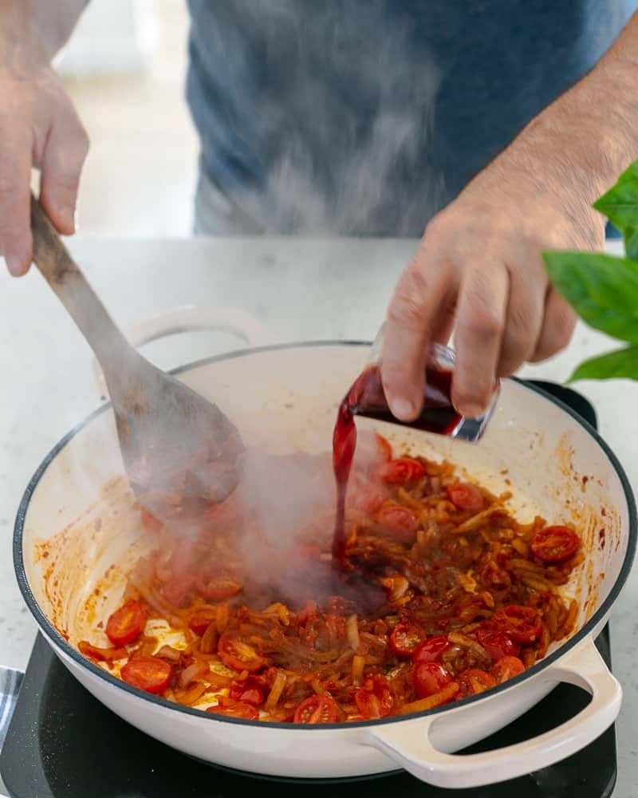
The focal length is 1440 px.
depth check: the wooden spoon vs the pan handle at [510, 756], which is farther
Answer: the wooden spoon
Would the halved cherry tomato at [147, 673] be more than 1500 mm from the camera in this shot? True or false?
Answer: false
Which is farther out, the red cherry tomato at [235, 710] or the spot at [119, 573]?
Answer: the spot at [119, 573]
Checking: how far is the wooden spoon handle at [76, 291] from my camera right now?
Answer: ~802 mm
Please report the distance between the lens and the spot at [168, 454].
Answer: ~825 mm
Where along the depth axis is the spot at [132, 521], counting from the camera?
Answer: ~860 mm
